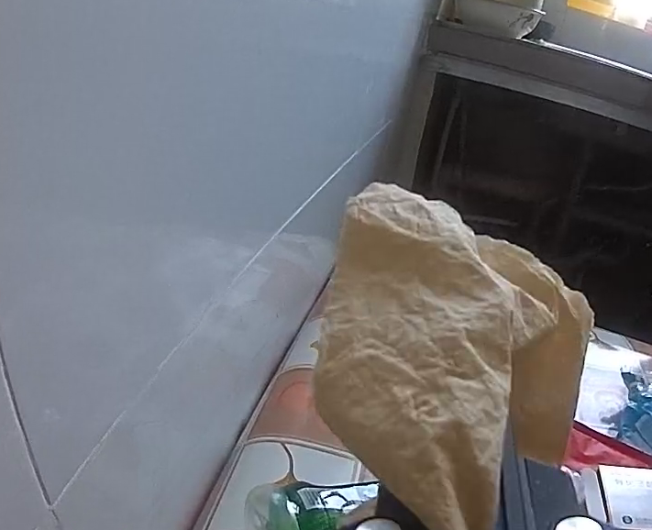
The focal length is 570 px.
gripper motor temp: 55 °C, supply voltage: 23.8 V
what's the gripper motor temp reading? 55 °C
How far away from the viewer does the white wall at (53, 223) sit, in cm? 18.2 cm
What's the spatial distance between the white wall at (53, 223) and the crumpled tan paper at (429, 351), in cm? 14.6 cm
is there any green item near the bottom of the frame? yes, a clear green one
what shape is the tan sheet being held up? It's an irregular, folded shape that drapes down toward a narrower bottom.
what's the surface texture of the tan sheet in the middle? wrinkled and creased
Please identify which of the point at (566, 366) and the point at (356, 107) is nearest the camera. The point at (566, 366)
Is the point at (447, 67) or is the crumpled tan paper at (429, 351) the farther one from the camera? The point at (447, 67)
